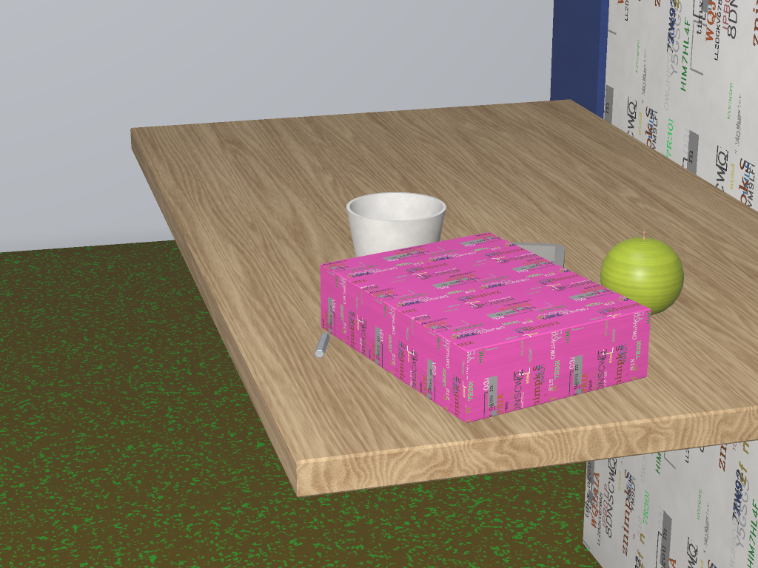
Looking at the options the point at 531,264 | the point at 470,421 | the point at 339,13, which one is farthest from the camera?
the point at 339,13

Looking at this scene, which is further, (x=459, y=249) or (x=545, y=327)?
(x=459, y=249)

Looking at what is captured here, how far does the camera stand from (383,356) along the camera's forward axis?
1294 millimetres

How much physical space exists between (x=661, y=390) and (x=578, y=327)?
0.299 ft

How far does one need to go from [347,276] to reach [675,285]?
290mm

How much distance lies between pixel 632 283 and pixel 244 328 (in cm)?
34.0

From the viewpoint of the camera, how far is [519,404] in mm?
1221

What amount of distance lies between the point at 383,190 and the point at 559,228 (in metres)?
0.229

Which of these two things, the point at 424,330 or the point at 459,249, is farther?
the point at 459,249

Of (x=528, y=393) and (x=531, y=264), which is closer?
(x=528, y=393)

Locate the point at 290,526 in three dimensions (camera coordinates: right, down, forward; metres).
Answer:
(-0.140, 0.385, 2.516)

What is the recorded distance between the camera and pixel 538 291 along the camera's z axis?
1.300m

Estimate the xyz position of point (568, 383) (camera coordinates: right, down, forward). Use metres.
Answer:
(0.149, 0.078, 1.241)

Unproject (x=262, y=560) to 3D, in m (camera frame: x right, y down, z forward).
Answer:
(-0.178, 0.421, 2.416)

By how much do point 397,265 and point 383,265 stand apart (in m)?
0.012

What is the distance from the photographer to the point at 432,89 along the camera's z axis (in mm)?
3899

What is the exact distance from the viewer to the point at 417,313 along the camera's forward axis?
125.3 centimetres

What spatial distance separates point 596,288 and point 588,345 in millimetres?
81

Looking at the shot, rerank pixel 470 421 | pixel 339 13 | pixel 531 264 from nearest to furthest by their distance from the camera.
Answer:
pixel 470 421 → pixel 531 264 → pixel 339 13

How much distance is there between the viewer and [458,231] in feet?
5.383

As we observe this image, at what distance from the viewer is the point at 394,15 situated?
381.4cm

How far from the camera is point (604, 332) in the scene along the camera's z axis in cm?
124.4

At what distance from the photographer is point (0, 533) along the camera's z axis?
2494 mm
